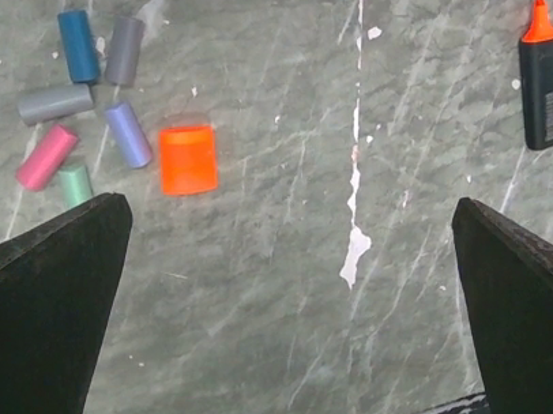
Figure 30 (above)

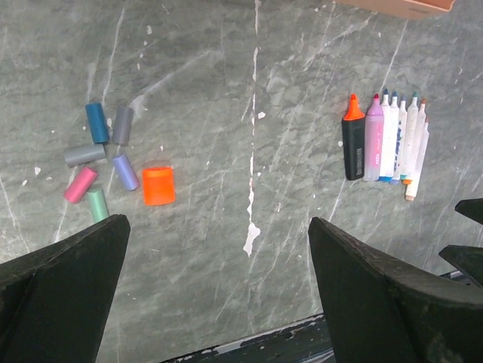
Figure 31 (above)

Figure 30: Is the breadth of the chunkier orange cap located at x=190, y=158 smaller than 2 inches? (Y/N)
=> Y
